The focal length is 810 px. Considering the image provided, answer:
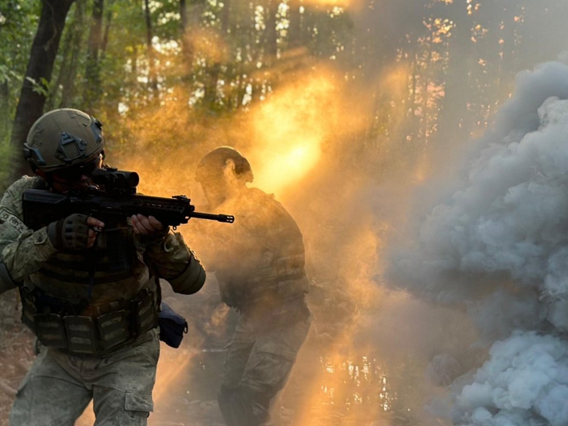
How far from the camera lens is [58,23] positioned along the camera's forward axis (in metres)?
9.70

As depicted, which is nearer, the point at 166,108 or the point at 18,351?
the point at 18,351

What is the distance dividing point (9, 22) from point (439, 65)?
41.9ft

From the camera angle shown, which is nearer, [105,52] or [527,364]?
[527,364]

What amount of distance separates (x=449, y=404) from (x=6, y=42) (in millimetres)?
10123

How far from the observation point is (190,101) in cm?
1902

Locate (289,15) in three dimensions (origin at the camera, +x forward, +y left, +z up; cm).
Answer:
(2294, -15, 561)

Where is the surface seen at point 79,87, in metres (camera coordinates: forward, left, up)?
(16.59, 4.15, 2.54)

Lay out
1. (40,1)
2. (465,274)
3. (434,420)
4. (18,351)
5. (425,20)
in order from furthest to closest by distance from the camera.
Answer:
1. (425,20)
2. (40,1)
3. (18,351)
4. (434,420)
5. (465,274)

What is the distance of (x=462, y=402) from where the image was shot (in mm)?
4490

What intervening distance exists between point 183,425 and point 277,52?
1781 cm

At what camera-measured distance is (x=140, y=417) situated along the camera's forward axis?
4.05m

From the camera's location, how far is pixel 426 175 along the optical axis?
8312 mm

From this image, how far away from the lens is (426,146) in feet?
66.7

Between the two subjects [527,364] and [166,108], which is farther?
[166,108]

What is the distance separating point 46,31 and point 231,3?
12.8 meters

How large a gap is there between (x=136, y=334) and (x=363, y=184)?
36.9 ft

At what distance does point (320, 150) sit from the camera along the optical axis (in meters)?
17.5

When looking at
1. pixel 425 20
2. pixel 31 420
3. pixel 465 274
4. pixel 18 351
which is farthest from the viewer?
pixel 425 20

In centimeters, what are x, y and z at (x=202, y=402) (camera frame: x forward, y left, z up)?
(784, 77, -181)

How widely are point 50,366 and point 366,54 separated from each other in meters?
19.4

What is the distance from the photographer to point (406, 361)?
26.2 ft

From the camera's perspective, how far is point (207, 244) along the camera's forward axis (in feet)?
24.4
